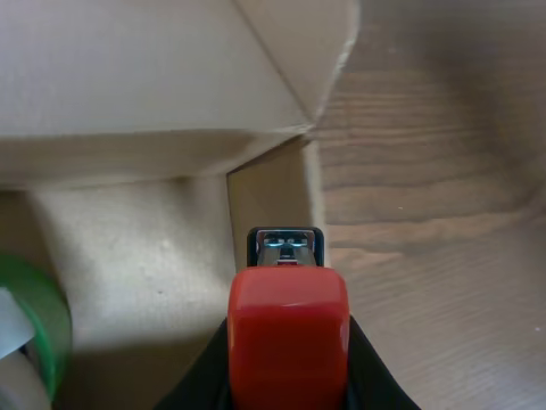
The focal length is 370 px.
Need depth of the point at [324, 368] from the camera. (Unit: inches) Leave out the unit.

2.4

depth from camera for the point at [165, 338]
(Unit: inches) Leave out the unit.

7.6

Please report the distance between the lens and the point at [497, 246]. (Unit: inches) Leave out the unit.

11.2

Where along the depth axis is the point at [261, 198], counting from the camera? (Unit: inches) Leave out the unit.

6.0

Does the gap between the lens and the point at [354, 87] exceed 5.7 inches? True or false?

true

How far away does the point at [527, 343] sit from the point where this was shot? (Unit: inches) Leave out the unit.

11.6

